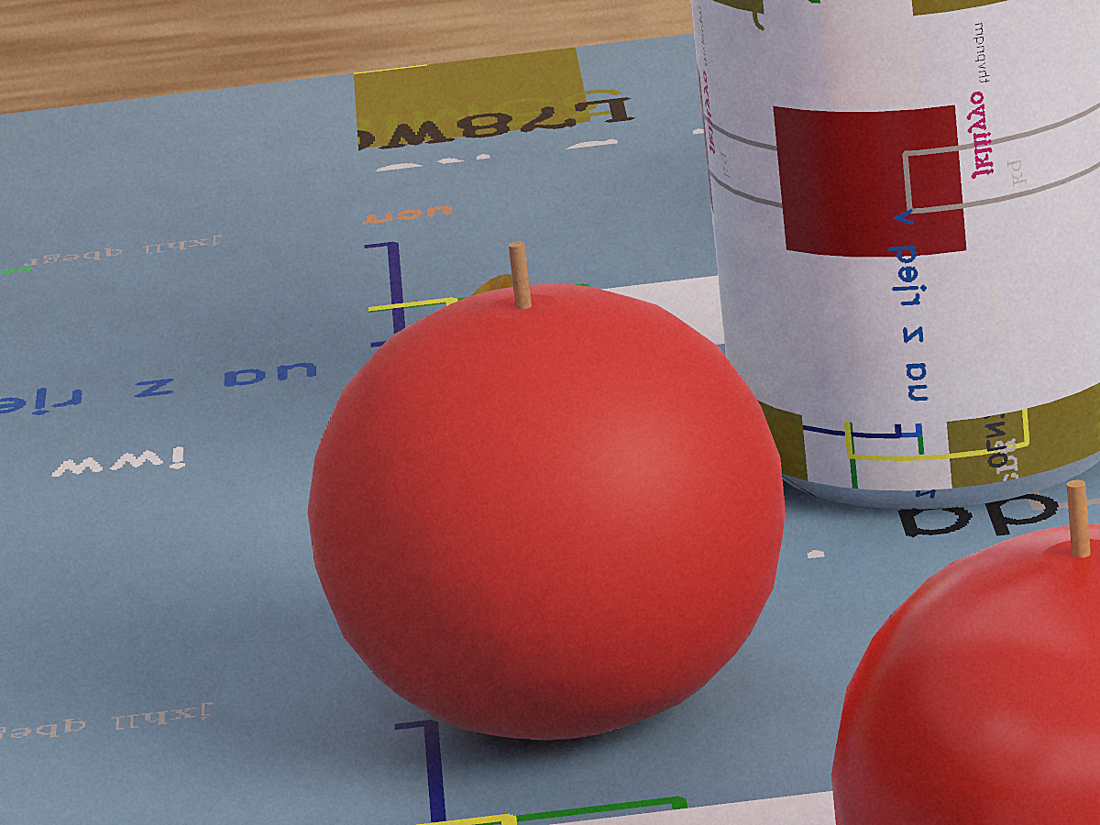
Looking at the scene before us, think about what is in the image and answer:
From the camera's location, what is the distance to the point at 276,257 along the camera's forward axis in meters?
1.02

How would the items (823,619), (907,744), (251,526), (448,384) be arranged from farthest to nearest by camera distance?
(251,526) > (823,619) > (448,384) > (907,744)

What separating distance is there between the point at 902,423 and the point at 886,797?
0.643 ft

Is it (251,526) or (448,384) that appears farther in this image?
(251,526)

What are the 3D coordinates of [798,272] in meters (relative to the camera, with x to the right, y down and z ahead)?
(0.042, -0.024, 0.847)

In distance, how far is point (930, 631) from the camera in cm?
66.4

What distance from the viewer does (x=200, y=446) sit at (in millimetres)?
925

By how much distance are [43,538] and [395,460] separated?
0.490ft

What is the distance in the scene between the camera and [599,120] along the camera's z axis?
108.4 centimetres

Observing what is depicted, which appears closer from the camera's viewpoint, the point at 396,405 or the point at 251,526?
the point at 396,405

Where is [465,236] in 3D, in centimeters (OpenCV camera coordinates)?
(-1.7, -3.6, 102.2)

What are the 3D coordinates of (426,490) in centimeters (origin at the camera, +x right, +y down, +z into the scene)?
(-1.9, 1.2, 75.4)

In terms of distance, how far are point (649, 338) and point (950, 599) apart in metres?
0.11

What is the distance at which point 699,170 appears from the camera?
3.429 feet

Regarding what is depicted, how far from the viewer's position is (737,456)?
76.5 centimetres

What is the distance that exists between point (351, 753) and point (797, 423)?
0.370 feet

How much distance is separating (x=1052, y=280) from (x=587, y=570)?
131mm

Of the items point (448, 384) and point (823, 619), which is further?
point (823, 619)

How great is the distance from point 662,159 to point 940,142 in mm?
228

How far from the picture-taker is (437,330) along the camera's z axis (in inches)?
30.43

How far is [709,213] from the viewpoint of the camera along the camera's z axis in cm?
101.9

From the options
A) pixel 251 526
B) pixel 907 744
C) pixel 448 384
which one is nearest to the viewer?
pixel 907 744

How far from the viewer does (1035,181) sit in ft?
2.75
